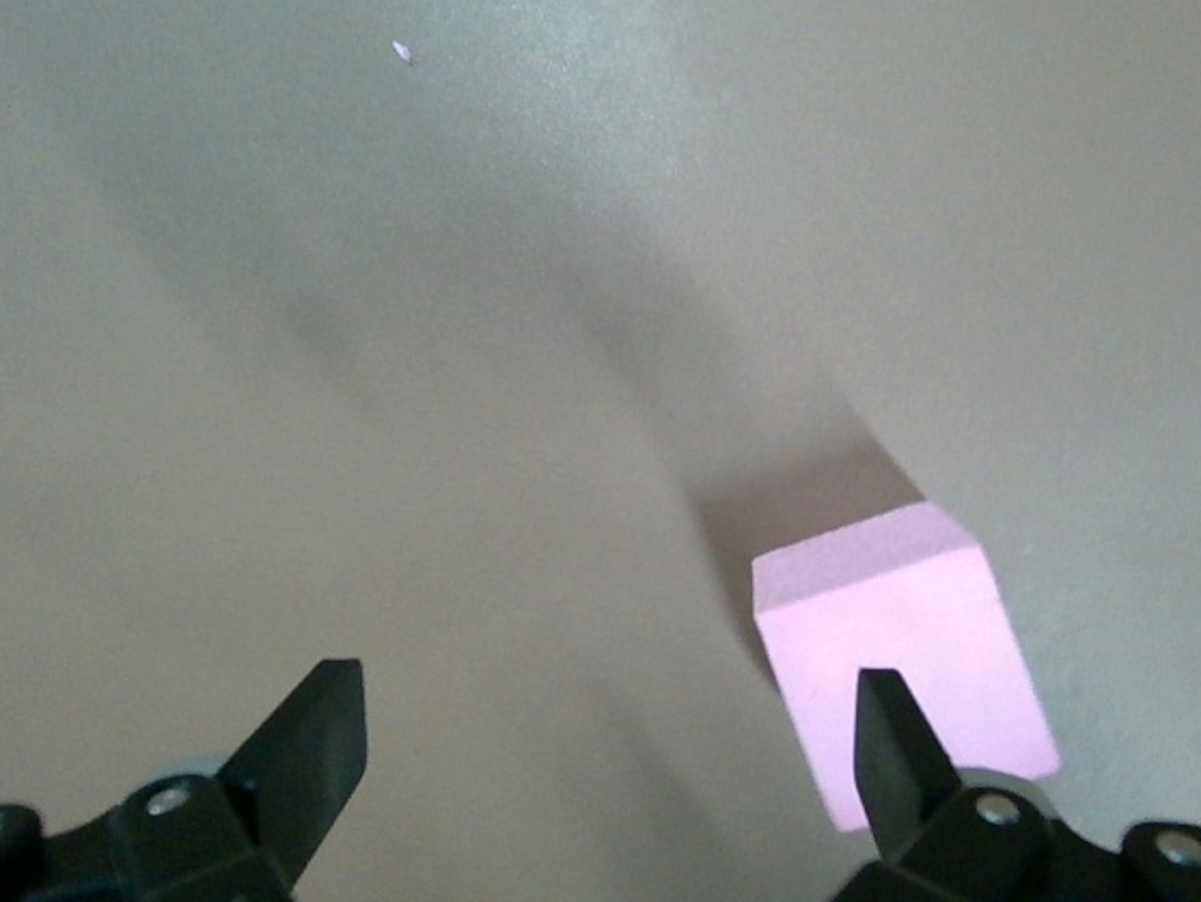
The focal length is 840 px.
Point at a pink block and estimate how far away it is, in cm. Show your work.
Location: (895, 590)
Edge pixels: (787, 707), (1010, 626)
Size in pixels = sqrt((1010 - 787)^2 + (707 - 626)^2) = 237 px
Physical size ≈ 6.0 cm
Distance from the camera = focal length * physical size / size in pixels = 840 * 6.0 / 237 = 21.3 cm
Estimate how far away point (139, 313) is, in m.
0.284
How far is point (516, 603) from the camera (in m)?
0.281
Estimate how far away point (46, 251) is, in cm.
28.5
